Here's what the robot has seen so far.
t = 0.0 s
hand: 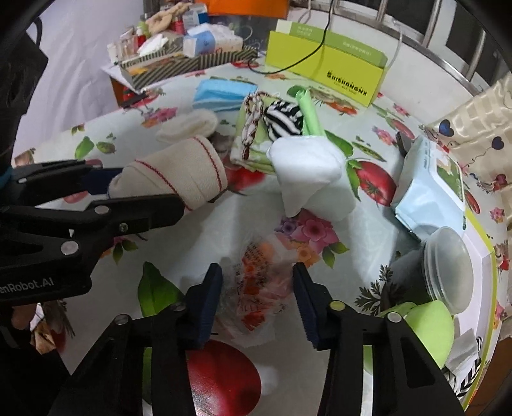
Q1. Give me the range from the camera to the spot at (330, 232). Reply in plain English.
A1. The spot at (330, 232) appears at a camera distance of 15.7 cm.

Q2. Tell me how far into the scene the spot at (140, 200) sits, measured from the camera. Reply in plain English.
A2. The depth of the spot at (140, 200) is 8.5 cm.

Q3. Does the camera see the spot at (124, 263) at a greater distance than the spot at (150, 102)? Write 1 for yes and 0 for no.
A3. 0

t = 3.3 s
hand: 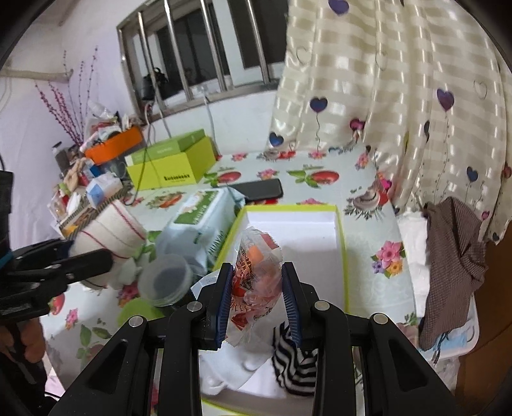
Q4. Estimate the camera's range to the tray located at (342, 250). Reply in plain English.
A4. The tray located at (342, 250) is at a depth of 22.3 cm.

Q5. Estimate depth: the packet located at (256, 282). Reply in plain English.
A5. The distance between the lens and the packet located at (256, 282) is 10.3 cm.

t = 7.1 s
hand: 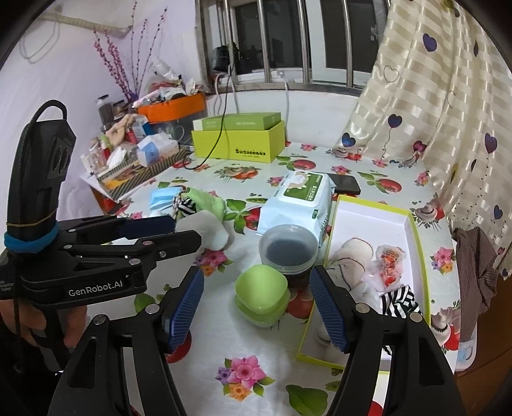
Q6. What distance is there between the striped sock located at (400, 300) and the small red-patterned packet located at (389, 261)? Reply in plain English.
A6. distance from the striped sock located at (400, 300) to the small red-patterned packet located at (389, 261) is roughly 5.8 cm

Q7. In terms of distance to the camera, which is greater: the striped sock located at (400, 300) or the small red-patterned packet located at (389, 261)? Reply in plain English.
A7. Given the striped sock located at (400, 300) and the small red-patterned packet located at (389, 261), the farther one from the lens is the small red-patterned packet.

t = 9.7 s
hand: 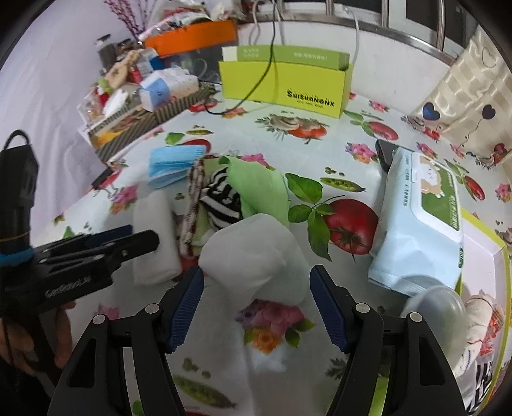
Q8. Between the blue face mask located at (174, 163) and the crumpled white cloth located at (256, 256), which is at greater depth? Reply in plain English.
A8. Depth comparison of the blue face mask located at (174, 163) and the crumpled white cloth located at (256, 256): the farther is the blue face mask.

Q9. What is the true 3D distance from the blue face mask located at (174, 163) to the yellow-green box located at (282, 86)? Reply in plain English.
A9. The Euclidean distance from the blue face mask located at (174, 163) to the yellow-green box located at (282, 86) measures 25.7 cm.

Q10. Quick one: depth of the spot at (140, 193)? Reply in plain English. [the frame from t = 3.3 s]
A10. The spot at (140, 193) lies at roughly 56.8 cm from the camera.

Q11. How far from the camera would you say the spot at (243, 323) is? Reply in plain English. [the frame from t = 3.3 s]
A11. The estimated depth of the spot at (243, 323) from the camera is 11.2 cm.

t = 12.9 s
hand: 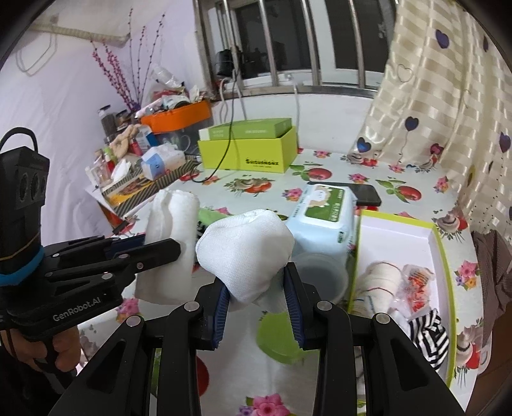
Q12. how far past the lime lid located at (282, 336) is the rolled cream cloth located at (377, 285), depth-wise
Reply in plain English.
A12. The additional distance from the camera to the rolled cream cloth located at (377, 285), beyond the lime lid located at (282, 336), is 2.8 cm.

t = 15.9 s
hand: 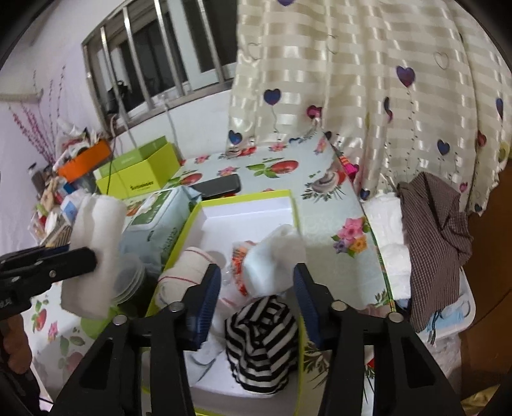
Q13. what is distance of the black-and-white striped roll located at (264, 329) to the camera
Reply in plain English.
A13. From where the picture was taken, the black-and-white striped roll located at (264, 329) is about 14.2 cm away.

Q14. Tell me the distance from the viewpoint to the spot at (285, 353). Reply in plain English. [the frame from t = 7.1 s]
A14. The spot at (285, 353) is at a depth of 17.8 cm.

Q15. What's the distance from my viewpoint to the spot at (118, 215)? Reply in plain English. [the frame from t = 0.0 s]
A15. The distance between the lens and the spot at (118, 215) is 7.4 cm.

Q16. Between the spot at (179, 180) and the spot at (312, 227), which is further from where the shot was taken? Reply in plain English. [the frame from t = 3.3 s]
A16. Comparing how far the spot at (312, 227) and the spot at (179, 180) are from the camera, the farther is the spot at (179, 180).

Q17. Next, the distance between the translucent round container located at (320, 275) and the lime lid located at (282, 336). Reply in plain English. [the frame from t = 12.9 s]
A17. The real-world distance between the translucent round container located at (320, 275) and the lime lid located at (282, 336) is approximately 8.0 cm.

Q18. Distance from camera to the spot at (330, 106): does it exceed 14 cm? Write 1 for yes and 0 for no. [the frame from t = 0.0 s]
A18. 1

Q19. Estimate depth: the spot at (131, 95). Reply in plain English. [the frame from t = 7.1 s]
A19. The spot at (131, 95) sits 70.5 cm from the camera.

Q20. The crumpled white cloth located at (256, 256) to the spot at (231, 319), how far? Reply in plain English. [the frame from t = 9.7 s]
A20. Measured point to point, the crumpled white cloth located at (256, 256) and the spot at (231, 319) are 6.6 cm apart.

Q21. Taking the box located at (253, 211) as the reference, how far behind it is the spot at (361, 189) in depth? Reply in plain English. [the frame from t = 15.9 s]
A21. The difference in camera distance, the spot at (361, 189) minus the box located at (253, 211), is 20.5 cm.

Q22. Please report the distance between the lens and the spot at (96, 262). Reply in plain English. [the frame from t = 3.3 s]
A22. The estimated depth of the spot at (96, 262) from the camera is 10.7 cm.

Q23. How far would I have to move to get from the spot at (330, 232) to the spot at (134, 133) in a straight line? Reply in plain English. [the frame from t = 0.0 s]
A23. Straight-line distance, the spot at (330, 232) to the spot at (134, 133): 25.5 cm.

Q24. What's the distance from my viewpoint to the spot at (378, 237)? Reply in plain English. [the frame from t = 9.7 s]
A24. Looking through the camera, the spot at (378, 237) is about 13.4 cm away.

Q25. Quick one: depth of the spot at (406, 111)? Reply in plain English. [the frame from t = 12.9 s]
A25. Looking through the camera, the spot at (406, 111) is about 32.6 cm away.

